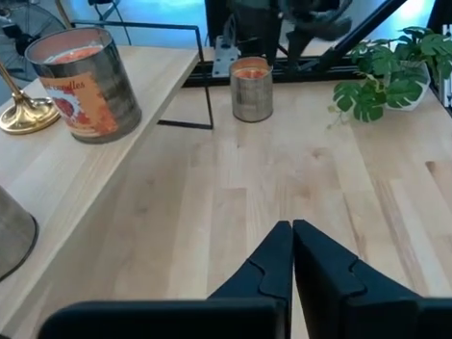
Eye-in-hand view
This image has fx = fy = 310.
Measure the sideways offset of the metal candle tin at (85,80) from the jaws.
Left 167 millimeters.
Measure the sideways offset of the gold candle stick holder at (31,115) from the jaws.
Left 266 millimeters.
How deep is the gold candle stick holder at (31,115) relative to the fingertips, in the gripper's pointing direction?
250 millimeters.
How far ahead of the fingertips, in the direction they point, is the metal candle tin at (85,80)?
192 millimeters.
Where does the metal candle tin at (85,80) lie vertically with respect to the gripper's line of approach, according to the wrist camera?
Up 42 millimeters.
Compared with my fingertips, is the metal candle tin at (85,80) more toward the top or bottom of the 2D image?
Top.
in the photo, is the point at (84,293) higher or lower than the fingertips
Lower.
